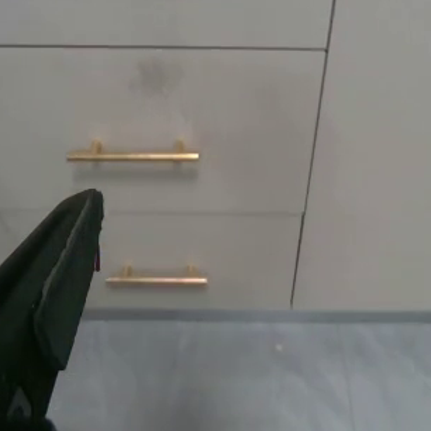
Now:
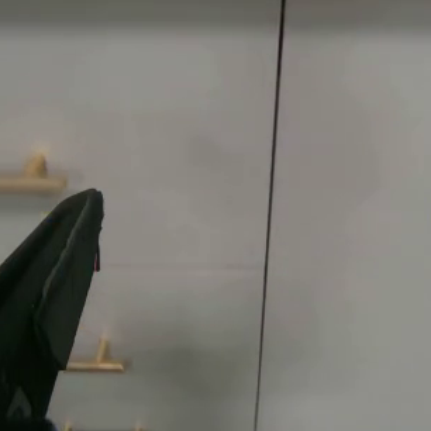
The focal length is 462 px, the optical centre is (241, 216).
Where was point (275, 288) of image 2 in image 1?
[334, 79]
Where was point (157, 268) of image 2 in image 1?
[241, 51]
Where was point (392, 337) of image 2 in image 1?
[425, 148]
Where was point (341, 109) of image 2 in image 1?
out of view
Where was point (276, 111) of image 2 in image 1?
out of view
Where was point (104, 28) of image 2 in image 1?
out of view
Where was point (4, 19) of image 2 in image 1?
out of view
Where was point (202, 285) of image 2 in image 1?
[275, 73]
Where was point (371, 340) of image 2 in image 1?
[407, 151]
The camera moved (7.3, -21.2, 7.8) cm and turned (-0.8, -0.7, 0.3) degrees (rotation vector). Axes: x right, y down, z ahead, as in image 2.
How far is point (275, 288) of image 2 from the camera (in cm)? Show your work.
In image 1: (334, 79)
Lens distortion: small
Without the rotation = (334, 79) rotated by (0.8, 0.7, -0.3) degrees = (340, 71)
Parallax in y = 71 - 288 = -217 px
Pixels from centre = 71 - 216 = -145 px
Depth = (focal length * move down - pixels from centre * move ahead) / parallax = (462 * (-21.2) - (-145) * 7.8) / (-217) = (-9794.4 - (-1131)) / (-217) = -8663.4 / (-217) = 39.9 cm
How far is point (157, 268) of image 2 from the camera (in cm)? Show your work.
In image 1: (241, 51)
Lens distortion: small
Without the rotation = (241, 51) rotated by (0.8, 0.7, -0.3) degrees = (246, 44)
Parallax in y = 44 - 268 = -224 px
Pixels from centre = 44 - 216 = -172 px
Depth = (focal length * move down - pixels from centre * move ahead) / parallax = (462 * (-21.2) - (-172) * 7.8) / (-224) = (-9794.4 - (-1341.6)) / (-224) = -8452.8 / (-224) = 37.7 cm
